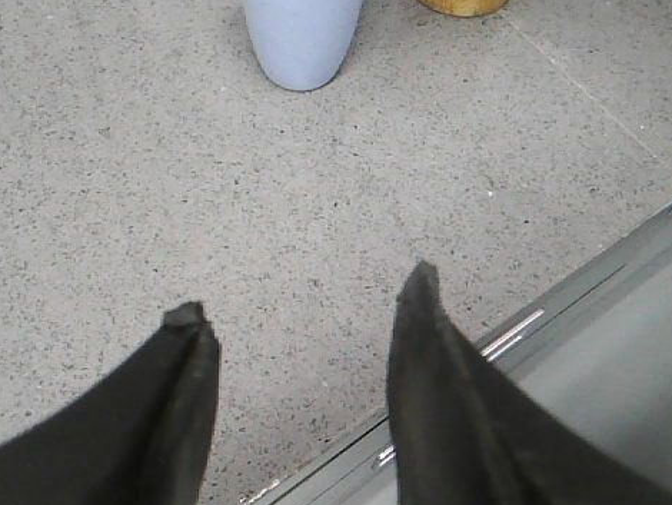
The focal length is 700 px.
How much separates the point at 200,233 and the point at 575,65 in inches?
11.14

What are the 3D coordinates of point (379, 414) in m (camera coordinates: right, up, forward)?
(0.022, -0.083, 0.374)

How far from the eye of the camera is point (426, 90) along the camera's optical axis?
46.6 centimetres

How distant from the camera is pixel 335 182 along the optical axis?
43.1cm

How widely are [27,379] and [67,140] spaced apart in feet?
0.492

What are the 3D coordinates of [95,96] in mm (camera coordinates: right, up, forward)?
(-157, 101, 448)

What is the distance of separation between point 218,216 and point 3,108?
161 millimetres

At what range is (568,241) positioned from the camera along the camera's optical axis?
422 millimetres

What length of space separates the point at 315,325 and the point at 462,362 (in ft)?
0.961

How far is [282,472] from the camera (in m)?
0.356

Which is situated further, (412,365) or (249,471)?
(249,471)

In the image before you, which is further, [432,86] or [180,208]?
[432,86]

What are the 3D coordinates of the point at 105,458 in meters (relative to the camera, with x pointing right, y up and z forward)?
(-0.023, -0.021, 0.073)

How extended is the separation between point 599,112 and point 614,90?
23mm

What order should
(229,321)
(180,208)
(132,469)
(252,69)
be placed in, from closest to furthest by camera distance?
(132,469) → (229,321) → (180,208) → (252,69)

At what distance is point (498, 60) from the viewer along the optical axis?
1.583 ft

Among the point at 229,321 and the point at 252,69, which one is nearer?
the point at 229,321

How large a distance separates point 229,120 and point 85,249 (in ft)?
0.397

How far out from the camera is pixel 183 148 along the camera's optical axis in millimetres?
435

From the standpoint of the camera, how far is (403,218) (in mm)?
423

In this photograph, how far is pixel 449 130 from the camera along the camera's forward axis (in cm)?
45.3

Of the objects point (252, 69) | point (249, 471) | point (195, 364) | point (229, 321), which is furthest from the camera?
point (252, 69)

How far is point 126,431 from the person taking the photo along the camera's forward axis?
79 millimetres
